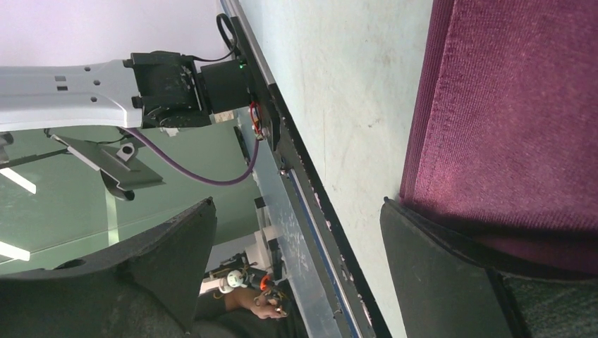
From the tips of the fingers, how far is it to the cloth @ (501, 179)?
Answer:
8.9 centimetres from the fingertips.
